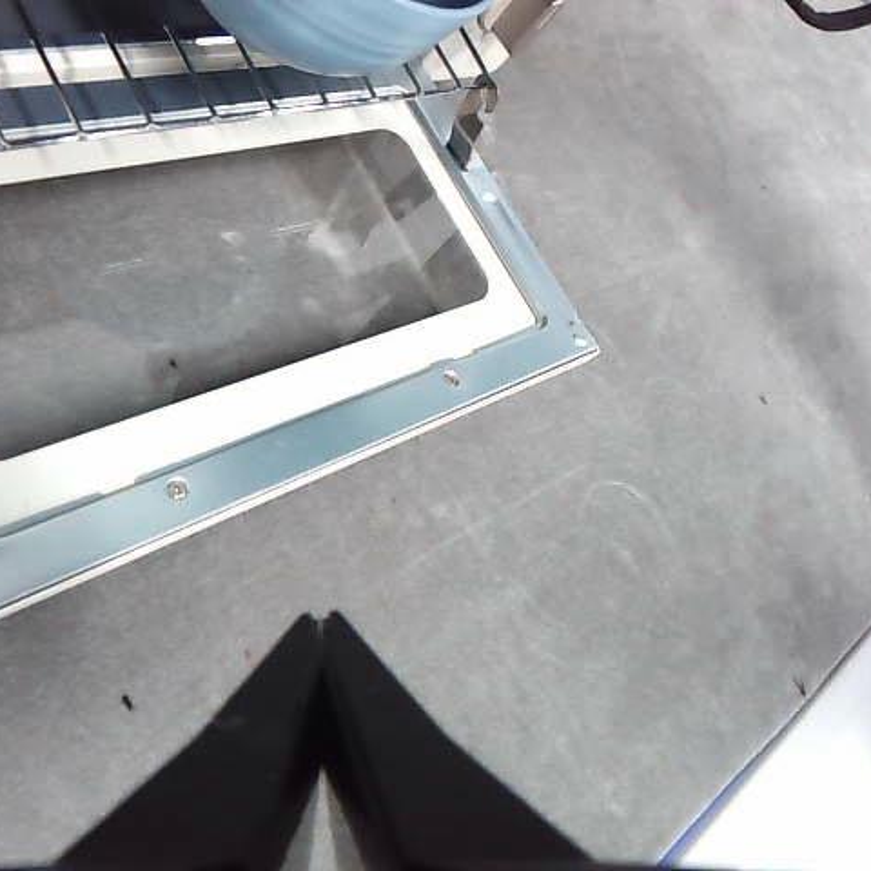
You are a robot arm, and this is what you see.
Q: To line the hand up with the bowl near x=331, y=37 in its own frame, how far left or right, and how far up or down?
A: right: 0.2 centimeters / up: 10.0 centimeters
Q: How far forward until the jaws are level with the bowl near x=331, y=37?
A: approx. 20.5 centimeters
